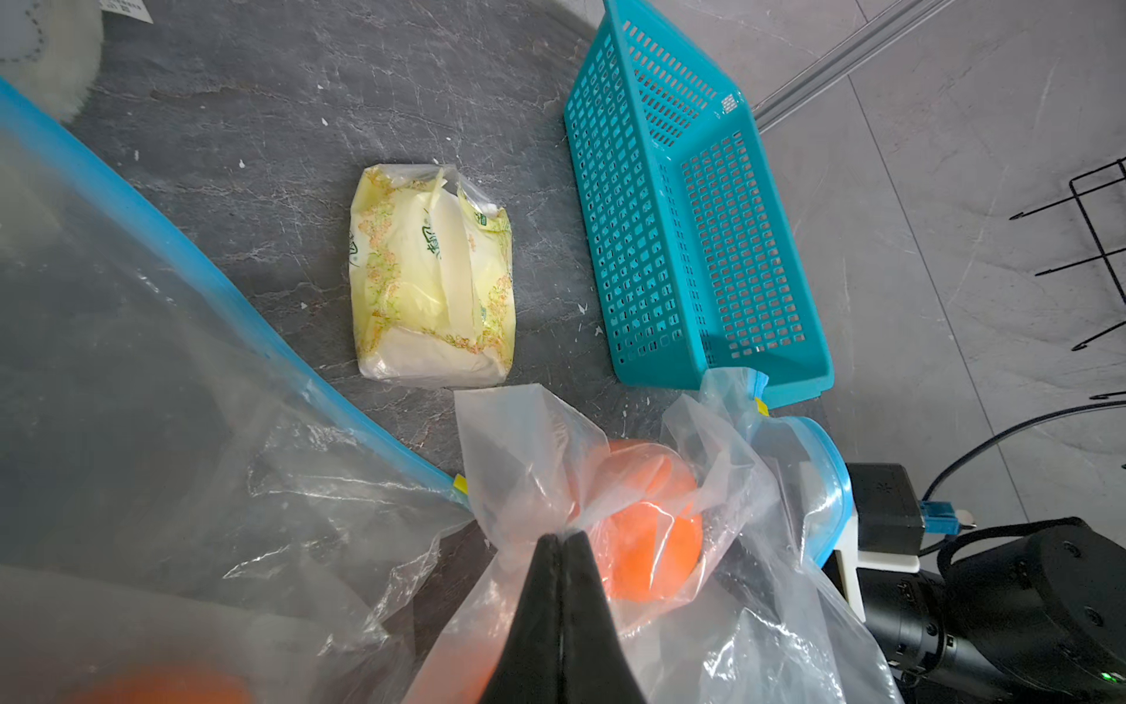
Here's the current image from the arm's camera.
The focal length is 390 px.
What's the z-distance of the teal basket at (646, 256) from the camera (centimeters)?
About 30.6 cm from the camera.

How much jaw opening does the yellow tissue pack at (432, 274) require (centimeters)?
Something like 9.4 cm.

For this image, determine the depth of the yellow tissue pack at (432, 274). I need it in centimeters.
About 21.5 cm.

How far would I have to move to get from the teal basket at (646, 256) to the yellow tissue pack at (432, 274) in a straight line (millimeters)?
Somewhere around 166 mm.

